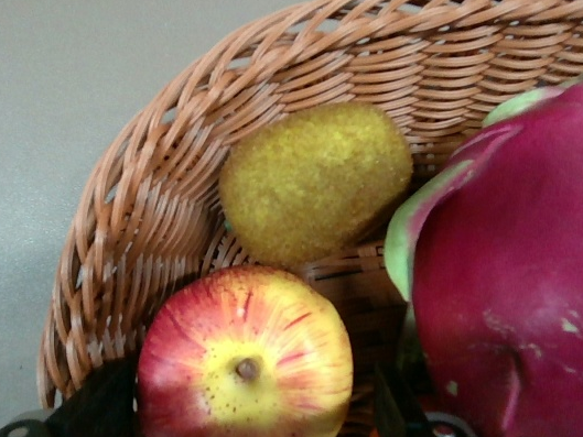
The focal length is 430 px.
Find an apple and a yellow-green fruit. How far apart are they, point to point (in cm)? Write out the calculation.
Apple: pixel (246, 367), depth ≈ 13.1 cm
Yellow-green fruit: pixel (322, 176), depth ≈ 13.2 cm
Offset in the image plane ≈ 6.3 cm
Depth offset = 13.2 − 13.1 = 0.1 cm
Straight-line distance = √(offset in the image plane² + depth offset²) = √(6.3² + 0.1²) = 6.3 cm
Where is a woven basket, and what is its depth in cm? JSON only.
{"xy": [434, 51], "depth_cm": 14.7}
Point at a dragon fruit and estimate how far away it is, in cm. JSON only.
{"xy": [508, 249], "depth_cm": 10.4}
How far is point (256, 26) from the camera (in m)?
0.133
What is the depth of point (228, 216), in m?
0.143
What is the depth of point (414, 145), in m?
0.188
